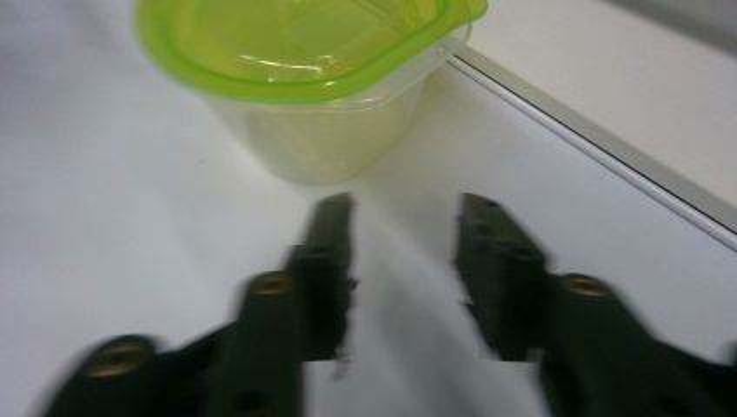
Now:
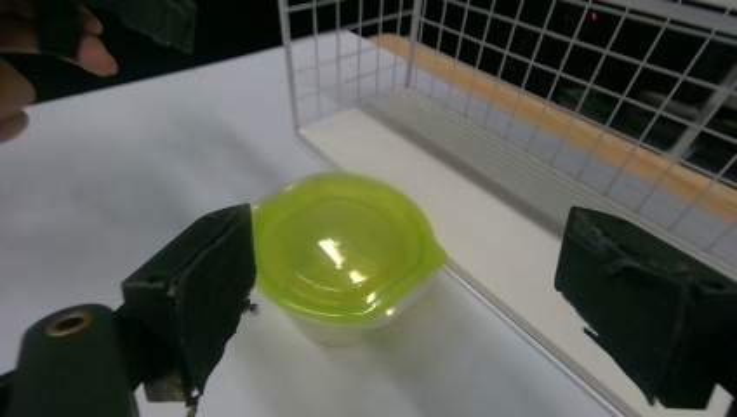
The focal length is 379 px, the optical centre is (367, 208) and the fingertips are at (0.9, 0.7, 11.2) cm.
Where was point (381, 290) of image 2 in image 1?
[363, 61]
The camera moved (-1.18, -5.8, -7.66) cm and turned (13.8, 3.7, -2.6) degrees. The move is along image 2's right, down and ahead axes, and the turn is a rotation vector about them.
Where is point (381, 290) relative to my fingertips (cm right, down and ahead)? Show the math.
Match in image 1: (363, 61)
Lens distortion: small
Corrected for the turn = (363, 61) rotated by (-13.8, -3.7, 2.6) degrees = (344, 158)
Shift in y = 158 − 290 = -132 px
Pixels from centre = 158 − 208 = -50 px
Depth = (focal length × move down − pixels from centre × move ahead) / shift = (379 × (-5.8) − (-50) × (-7.66)) / (-132) = (-2198.2 − 383) / (-132) = -2581.2 / (-132) = 19.6 cm
Right of the camera = (x − centre x) × depth / focal length = (381 − 367) × 19.6 / 379 = 0.7 cm
Down from the camera = (y − centre y) × depth / focal length = (290 − 208) × 19.6 / 379 = 4.2 cm
From the fingertips = (right, down, depth) − fingertips = (0.7, 4.2, 19.6) − (0.9, 0.7, 11.2) = (-0.2, 3.5, 8.4) cm
Would the fingertips close on that exact spot? no
